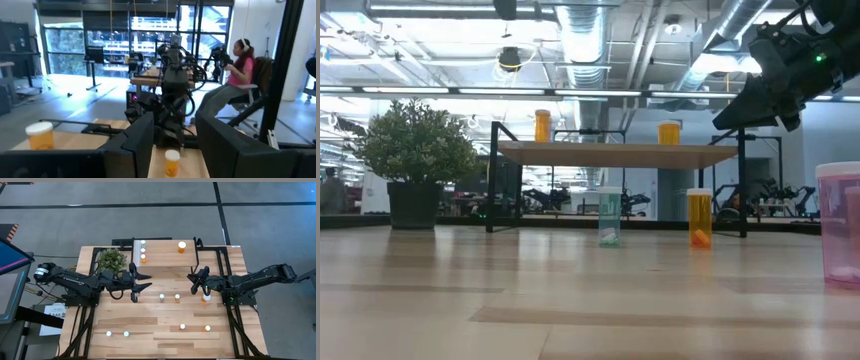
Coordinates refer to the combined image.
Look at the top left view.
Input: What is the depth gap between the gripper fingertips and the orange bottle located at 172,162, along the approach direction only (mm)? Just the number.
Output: 286
